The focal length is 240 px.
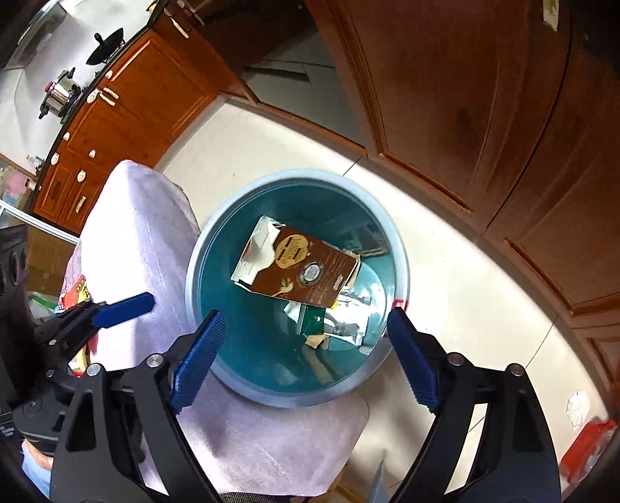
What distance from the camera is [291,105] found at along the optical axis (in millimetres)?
676

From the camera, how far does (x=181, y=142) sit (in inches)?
46.12

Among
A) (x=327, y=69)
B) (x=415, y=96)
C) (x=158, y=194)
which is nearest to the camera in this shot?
(x=415, y=96)

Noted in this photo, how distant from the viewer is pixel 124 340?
20.0 centimetres

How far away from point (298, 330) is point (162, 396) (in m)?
0.363

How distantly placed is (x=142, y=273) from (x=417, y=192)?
0.653m

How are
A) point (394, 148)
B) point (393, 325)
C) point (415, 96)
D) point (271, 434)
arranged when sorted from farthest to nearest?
point (394, 148) > point (415, 96) > point (271, 434) > point (393, 325)

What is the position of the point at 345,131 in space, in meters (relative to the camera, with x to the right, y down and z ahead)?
(0.103, -0.318, 0.581)

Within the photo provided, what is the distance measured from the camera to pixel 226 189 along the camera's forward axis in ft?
2.994

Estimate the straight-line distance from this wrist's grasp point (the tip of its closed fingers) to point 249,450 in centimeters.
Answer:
14.5

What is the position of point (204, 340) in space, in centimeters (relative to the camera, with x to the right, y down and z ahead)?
(-4.3, 3.8, 8.8)

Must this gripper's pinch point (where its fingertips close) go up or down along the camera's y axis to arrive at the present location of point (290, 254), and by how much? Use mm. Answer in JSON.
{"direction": "up", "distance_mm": 31}

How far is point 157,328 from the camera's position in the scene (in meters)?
0.194

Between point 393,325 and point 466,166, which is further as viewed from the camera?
point 466,166

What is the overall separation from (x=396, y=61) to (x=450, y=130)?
0.130 m

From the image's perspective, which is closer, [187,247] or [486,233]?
[187,247]

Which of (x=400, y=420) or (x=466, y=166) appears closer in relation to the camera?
(x=466, y=166)

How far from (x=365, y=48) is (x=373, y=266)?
0.359 m

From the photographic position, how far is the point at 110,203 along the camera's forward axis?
1.101 ft

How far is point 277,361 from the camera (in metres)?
0.285

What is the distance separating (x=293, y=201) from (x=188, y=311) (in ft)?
0.563

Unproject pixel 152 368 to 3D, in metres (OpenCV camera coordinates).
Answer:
(-0.055, 0.042, 0.064)

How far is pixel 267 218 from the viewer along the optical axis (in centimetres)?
28.8

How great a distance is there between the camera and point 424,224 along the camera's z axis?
575 millimetres

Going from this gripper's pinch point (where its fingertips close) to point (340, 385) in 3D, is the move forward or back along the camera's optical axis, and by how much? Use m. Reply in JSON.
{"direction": "forward", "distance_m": 0.035}

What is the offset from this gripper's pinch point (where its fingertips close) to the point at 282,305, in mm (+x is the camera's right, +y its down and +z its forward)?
(-46, 63, 290)

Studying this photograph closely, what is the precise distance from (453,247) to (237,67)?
892mm
